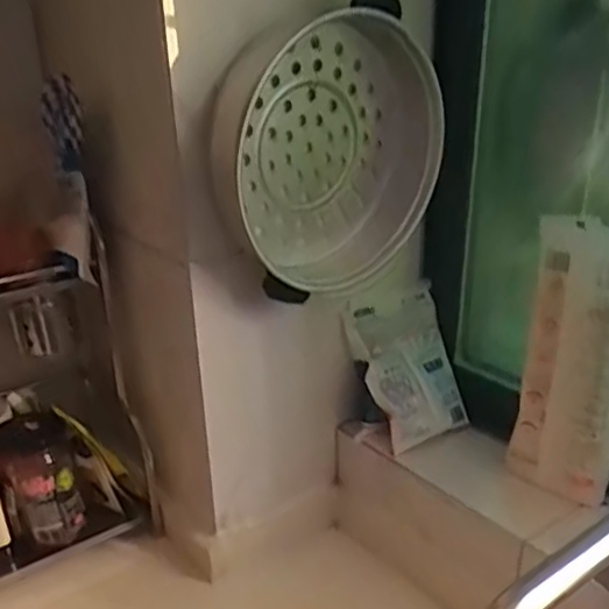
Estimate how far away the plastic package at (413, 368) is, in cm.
93.9
